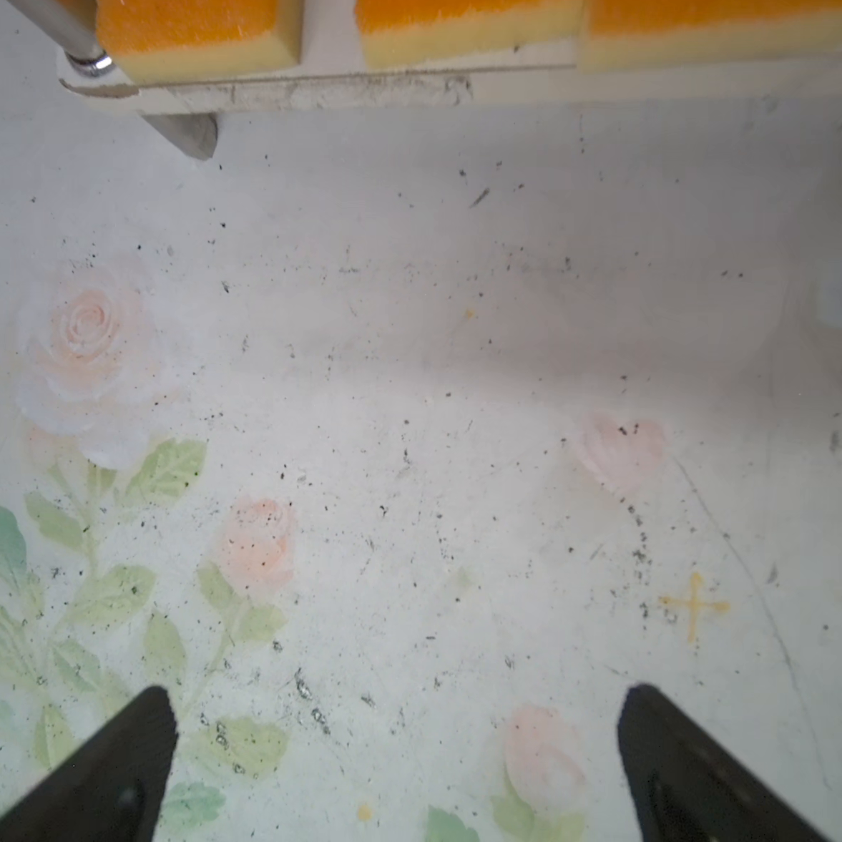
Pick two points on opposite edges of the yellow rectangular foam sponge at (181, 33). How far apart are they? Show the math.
Physical size ≈ 7.1 cm
Opposite edges: (97, 33), (300, 33)
Size in the image = 300 − 97 = 203 px
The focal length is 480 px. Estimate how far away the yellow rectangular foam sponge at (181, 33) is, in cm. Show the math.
Distance = focal length × physical size ÷ size in the image = 480 × 7.1 ÷ 203 = 16.8 cm
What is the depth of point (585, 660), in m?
0.209
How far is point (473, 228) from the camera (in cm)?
22.4
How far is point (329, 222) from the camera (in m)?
0.239
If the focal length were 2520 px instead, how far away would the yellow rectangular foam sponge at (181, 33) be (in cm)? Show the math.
Distance = focal length × physical size ÷ size in the image = 2520 × 7.1 ÷ 203 = 88.1 cm
